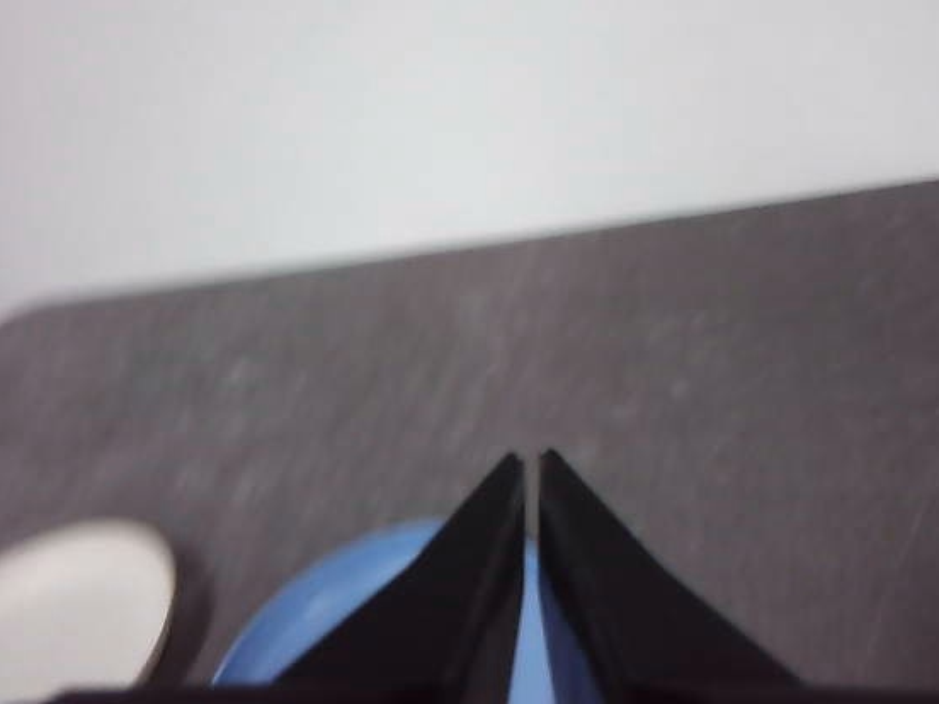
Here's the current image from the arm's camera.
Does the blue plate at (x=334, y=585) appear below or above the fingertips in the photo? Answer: below
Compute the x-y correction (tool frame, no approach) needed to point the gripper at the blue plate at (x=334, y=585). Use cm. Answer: left: 11.2 / down: 24.8
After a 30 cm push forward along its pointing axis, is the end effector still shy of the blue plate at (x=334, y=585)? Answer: no
